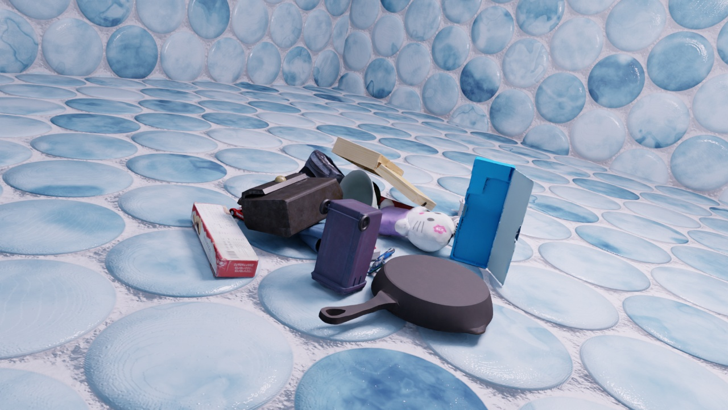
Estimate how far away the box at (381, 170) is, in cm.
136.4
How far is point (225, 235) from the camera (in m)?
1.02
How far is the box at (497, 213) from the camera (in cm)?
114.5
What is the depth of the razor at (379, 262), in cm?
110.7
